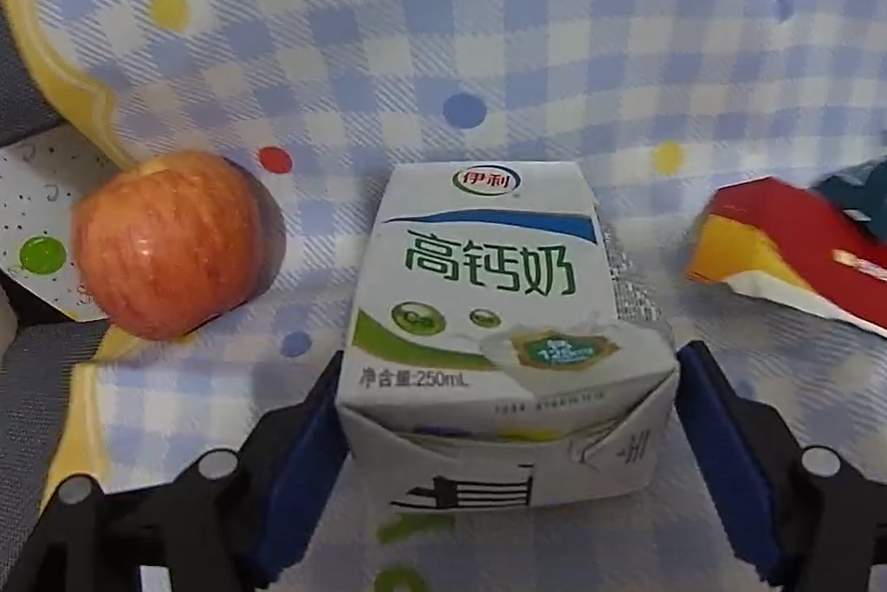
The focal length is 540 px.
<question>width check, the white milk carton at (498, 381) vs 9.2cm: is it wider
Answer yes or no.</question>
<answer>no</answer>
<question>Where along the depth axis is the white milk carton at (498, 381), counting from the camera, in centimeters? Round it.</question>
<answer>10cm</answer>
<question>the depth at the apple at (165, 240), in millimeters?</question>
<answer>150mm</answer>
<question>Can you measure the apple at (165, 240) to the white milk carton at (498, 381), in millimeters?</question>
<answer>126mm</answer>
